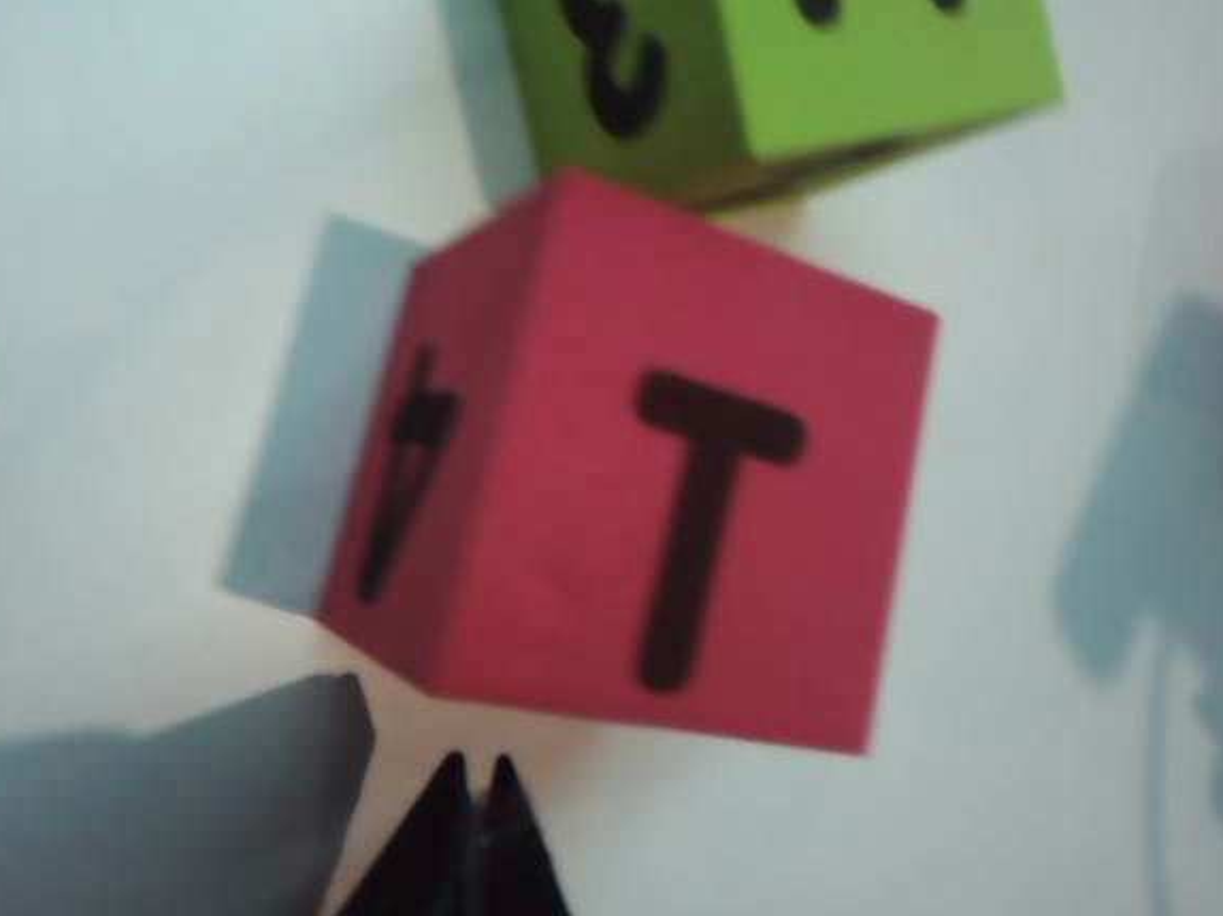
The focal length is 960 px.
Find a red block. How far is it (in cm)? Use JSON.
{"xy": [625, 512], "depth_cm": 9.1}
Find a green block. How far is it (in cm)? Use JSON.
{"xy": [719, 47], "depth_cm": 10.4}
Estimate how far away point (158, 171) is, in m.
0.122
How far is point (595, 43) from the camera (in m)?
0.124
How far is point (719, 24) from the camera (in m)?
0.104
